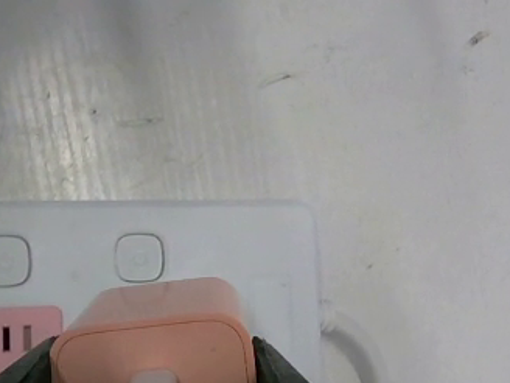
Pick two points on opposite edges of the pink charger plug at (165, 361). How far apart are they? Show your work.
Physical size ≈ 4.1 cm
Opposite edges: (53, 373), (252, 353)
Size in pixels = √((252 − 53)² + (373 − 353)²) = 200 px
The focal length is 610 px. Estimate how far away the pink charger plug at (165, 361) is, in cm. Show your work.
Distance from the camera = focal length × physical size / size in pixels = 610 × 4.1 / 200 = 12.5 cm
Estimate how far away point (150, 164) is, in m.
0.225
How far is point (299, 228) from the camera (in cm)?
20.4
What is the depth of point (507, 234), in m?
0.253
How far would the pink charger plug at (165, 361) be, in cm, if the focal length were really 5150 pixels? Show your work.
Distance from the camera = focal length × physical size / size in pixels = 5150 × 4.1 / 200 = 105.6 cm
